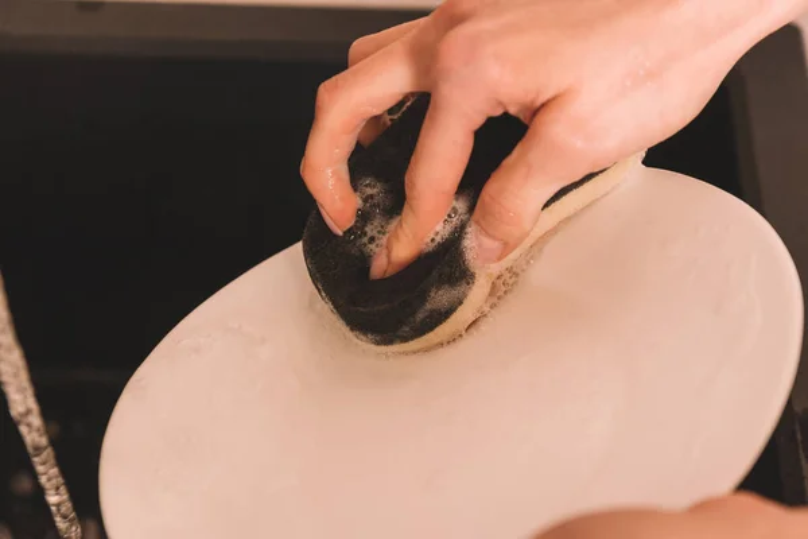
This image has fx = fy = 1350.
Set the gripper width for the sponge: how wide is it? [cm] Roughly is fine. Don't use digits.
seven centimetres
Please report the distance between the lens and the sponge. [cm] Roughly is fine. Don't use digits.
forty-four centimetres
